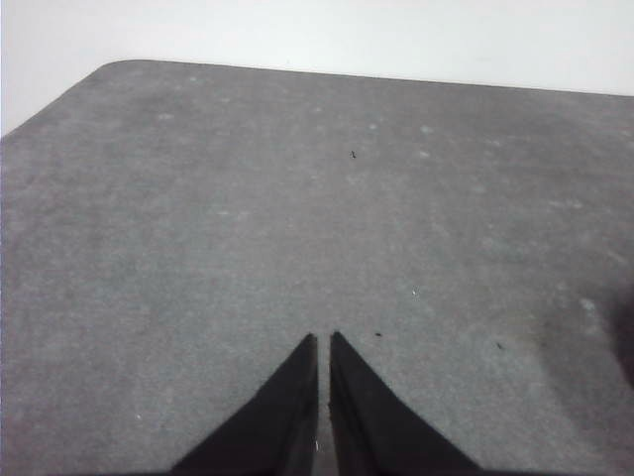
i need the depth for point <278, 425>
=> 0.079 metres.
Where along the depth axis is point <446, 195>, counting from the camera?
=> 0.411 metres.
What's farther from the viewpoint: point <135, 217> or point <34, 16>?
=> Point <34, 16>.
Is the camera more than 1 metre away from point <360, 105>?
=> No.
camera distance: point <332, 320> less than point <429, 255>?
=> Yes.
How far apart, point to point, are point <429, 255> and point <446, 195>?
=> 0.097 metres.
